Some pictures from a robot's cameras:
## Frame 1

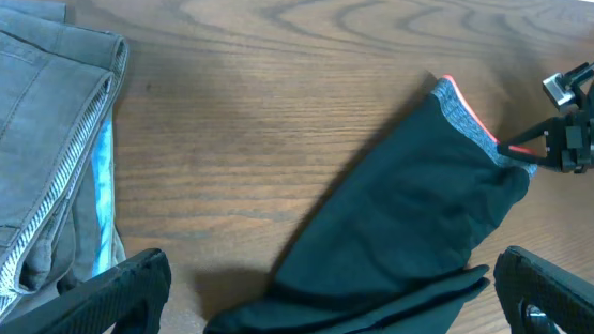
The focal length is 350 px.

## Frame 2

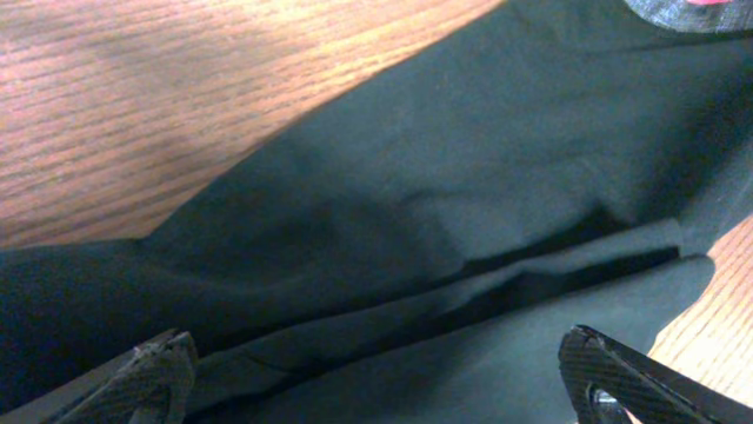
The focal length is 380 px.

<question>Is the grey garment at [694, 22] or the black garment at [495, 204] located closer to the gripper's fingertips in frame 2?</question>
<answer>The black garment.</answer>
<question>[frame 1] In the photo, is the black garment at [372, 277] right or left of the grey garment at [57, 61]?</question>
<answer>Right.</answer>
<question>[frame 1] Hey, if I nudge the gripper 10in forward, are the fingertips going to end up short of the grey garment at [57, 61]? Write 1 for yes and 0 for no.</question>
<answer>0</answer>
